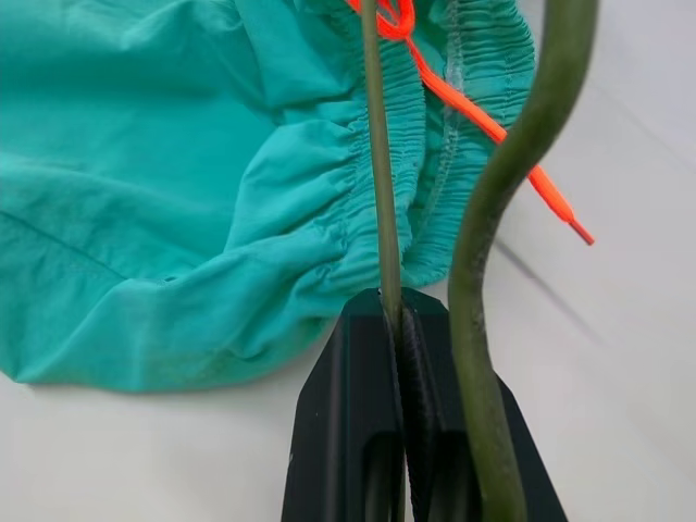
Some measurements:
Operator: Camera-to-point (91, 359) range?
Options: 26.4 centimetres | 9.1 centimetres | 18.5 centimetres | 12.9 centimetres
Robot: 12.9 centimetres
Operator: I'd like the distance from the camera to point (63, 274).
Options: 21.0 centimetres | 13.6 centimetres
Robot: 13.6 centimetres
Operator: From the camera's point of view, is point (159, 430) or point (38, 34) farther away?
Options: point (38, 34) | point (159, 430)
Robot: point (38, 34)
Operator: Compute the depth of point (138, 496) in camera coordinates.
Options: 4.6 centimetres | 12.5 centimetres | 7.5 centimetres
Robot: 12.5 centimetres
